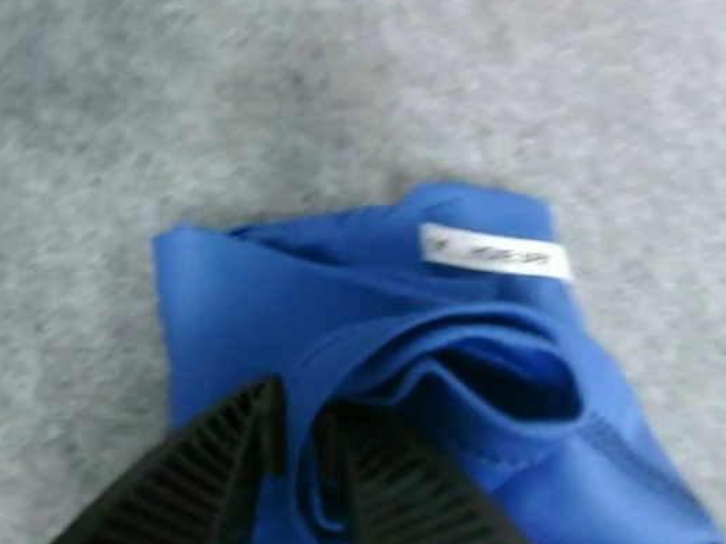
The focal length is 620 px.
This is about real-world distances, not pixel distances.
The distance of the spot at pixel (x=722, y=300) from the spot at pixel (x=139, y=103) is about 22.2 cm.
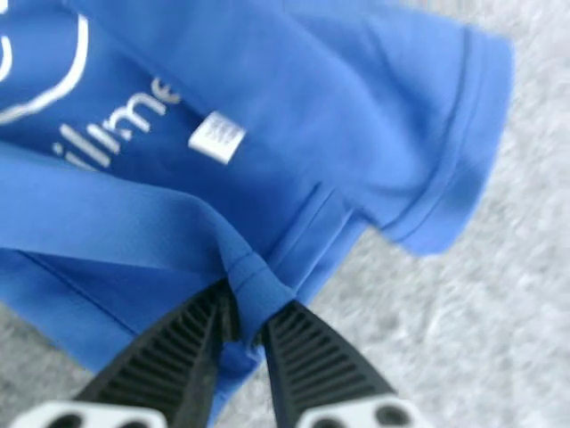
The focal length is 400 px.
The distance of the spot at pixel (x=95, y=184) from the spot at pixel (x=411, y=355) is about 11.9 cm.
